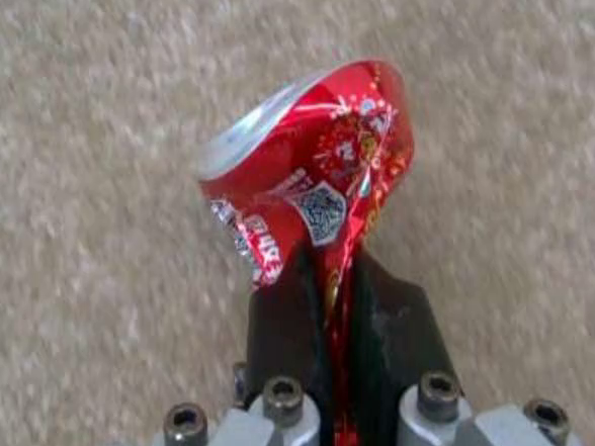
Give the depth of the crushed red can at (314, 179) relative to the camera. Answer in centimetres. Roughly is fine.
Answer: Approximately 13 centimetres.
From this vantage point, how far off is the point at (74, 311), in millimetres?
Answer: Roughly 148 millimetres.
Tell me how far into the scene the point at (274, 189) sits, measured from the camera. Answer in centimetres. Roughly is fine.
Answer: Somewhere near 13 centimetres.
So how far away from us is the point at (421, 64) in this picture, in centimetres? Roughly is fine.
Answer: Its depth is about 18 centimetres.
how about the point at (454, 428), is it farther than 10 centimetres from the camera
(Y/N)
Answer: N
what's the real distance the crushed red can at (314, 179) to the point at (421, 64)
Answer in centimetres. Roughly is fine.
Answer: Around 7 centimetres.
